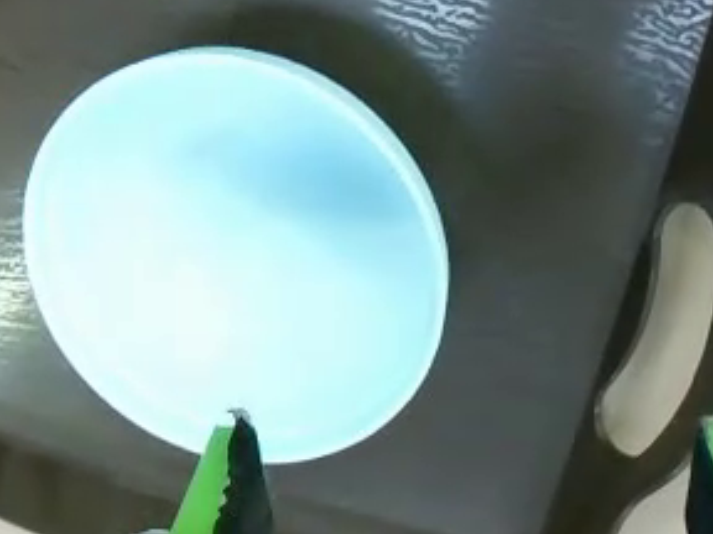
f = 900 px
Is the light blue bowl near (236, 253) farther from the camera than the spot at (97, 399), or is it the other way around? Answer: The spot at (97, 399) is farther.
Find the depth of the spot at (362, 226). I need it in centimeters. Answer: The depth is 21.5cm.
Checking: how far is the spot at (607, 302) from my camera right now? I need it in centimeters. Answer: I'd say 26.6cm.
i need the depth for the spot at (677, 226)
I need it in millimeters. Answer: Estimated at 253mm.
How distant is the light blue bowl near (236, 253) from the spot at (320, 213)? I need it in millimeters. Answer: Straight line: 26mm.
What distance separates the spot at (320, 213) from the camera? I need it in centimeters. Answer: It's roughly 21.6cm from the lens.
